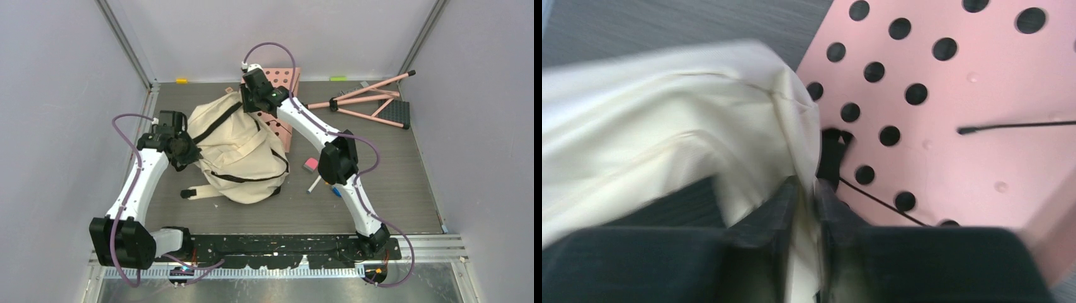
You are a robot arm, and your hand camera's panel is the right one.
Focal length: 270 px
Prompt: Camera distance of the pink board at (x=958, y=176)? Tell me briefly.
Response: The pink board at (x=958, y=176) sits about 23.0 centimetres away.

Prompt: Is the spot at (x=923, y=117) farther from the camera than the spot at (x=864, y=257)? Write 1 for yes and 0 for no.
Response: 1

Prompt: what is distance of the spot at (x=1056, y=48) to the camera
Tell me briefly.
Response: Approximately 20.5 centimetres.

Prompt: If I'm looking through this camera, how far away is the spot at (x=830, y=148)? Tell me briefly.
Response: I'd say 26.3 centimetres.

Prompt: dist the pink board at (x=958, y=176) to the spot at (x=872, y=121)? Tell me briefly.
Response: The distance is about 8.8 centimetres.

Prompt: what depth is the spot at (x=999, y=129) at
Tell me briefly.
Response: The depth is 21.9 centimetres.

